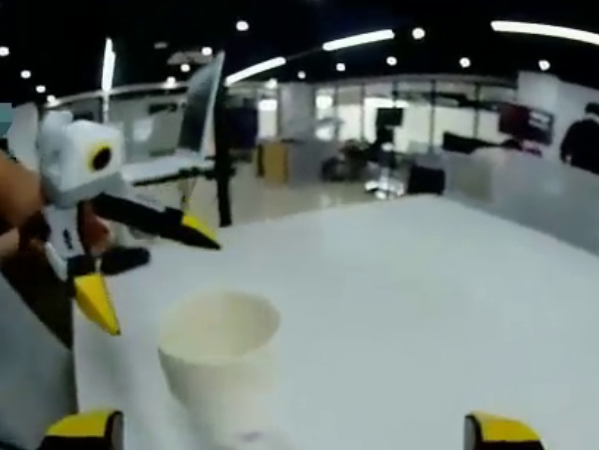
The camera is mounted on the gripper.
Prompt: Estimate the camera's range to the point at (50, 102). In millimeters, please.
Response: I'd estimate 4530 mm.

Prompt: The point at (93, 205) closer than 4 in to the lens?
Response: No.

